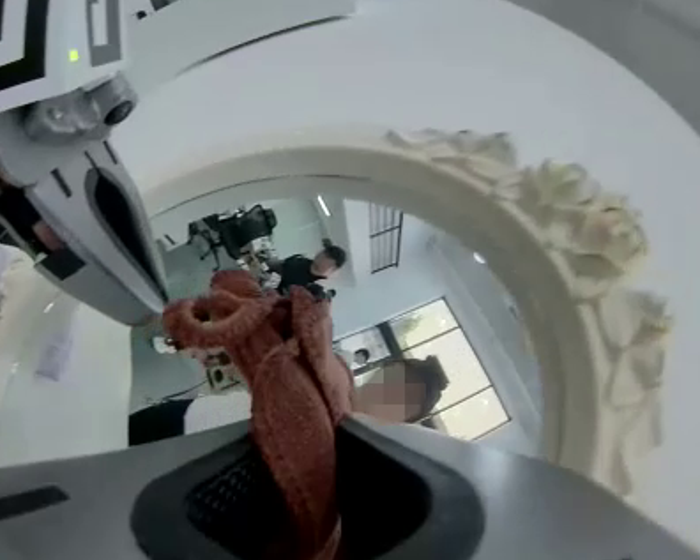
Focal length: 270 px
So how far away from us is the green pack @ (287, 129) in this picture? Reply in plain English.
The camera can't see the green pack from here.
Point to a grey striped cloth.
I'd need a view that shows the grey striped cloth, and this one doesn't.
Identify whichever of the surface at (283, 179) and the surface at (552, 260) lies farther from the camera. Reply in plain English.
the surface at (283, 179)
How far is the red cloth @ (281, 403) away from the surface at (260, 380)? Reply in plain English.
11 millimeters
